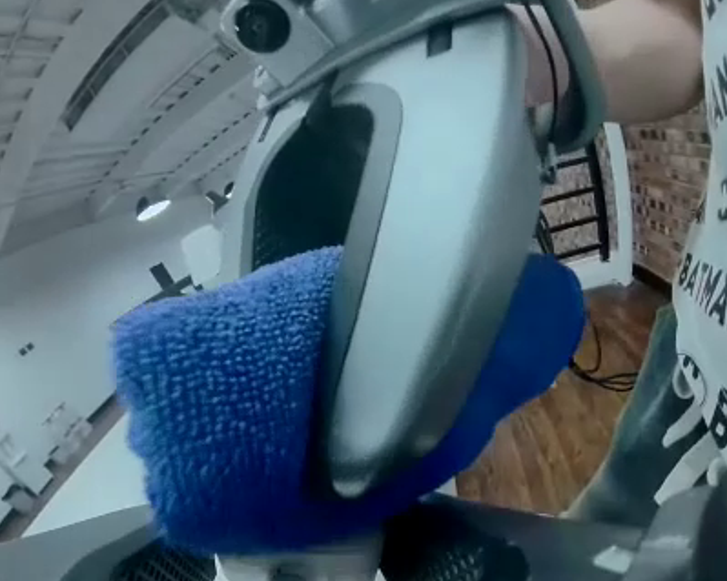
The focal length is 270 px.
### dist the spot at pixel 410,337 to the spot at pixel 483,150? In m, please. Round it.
The vector from the spot at pixel 410,337 to the spot at pixel 483,150 has a length of 0.03 m.

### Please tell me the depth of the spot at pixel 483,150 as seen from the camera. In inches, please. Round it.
The spot at pixel 483,150 is at a depth of 2 in.

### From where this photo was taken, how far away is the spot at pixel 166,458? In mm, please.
Along the camera's viewing axis, the spot at pixel 166,458 is 31 mm out.

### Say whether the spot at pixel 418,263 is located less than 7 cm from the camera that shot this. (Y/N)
Y

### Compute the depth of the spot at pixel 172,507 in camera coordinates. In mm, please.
The camera is separated from the spot at pixel 172,507 by 29 mm.

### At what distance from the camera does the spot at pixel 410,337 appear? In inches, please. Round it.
Relative to the camera, the spot at pixel 410,337 sits at a depth of 2 in.

